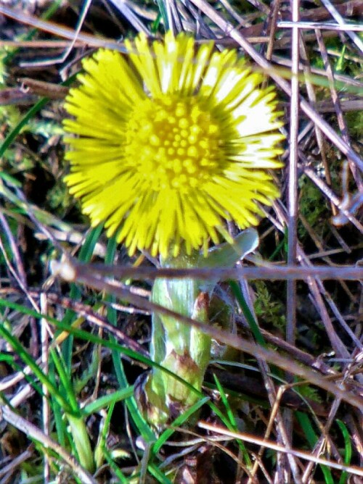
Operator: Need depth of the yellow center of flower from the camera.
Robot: About 8.2cm.
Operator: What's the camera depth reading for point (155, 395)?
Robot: Roughly 8.6cm from the viewpoint.
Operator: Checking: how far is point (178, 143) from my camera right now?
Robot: Maybe 8.2cm.
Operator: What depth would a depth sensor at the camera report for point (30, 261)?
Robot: 10.0cm.
